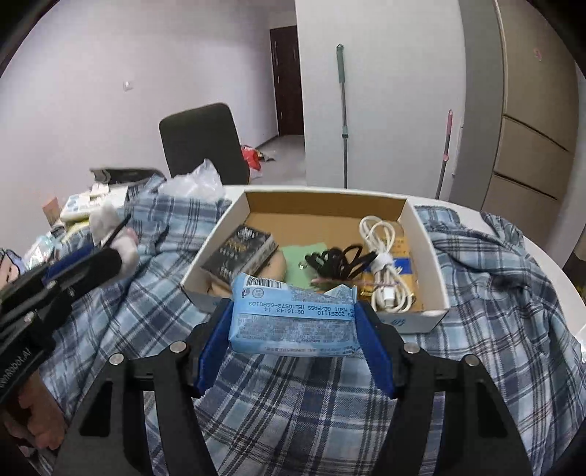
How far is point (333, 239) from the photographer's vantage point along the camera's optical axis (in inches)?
11.27

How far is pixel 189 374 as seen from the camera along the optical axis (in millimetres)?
62

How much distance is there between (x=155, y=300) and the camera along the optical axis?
0.217 metres

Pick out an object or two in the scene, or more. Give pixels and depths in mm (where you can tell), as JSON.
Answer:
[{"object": "white cable", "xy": [383, 256]}, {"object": "blue tissue pack", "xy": [293, 316], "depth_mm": 107}, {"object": "open cardboard box", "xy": [425, 234], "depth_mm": 222}, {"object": "black tissue pack", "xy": [240, 252], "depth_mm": 208}, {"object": "blue plaid shirt", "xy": [494, 293]}]

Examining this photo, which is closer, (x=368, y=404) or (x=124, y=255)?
(x=124, y=255)

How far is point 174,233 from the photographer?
285 mm

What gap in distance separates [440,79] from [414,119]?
31.8cm

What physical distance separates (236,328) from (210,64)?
277.0 centimetres

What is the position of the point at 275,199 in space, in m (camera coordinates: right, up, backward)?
(-0.024, 0.065, -0.321)

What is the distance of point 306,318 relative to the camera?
0.353 ft

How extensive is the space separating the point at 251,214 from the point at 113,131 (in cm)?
162.8

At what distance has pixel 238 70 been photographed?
226.3 centimetres

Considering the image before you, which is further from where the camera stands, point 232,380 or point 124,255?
point 232,380

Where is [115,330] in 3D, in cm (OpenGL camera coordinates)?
(-20.6, -10.0, -18.7)

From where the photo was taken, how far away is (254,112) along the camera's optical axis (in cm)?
291.9

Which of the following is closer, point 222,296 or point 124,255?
point 124,255

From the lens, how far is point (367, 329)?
0.093 metres

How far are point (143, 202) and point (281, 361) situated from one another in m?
0.301
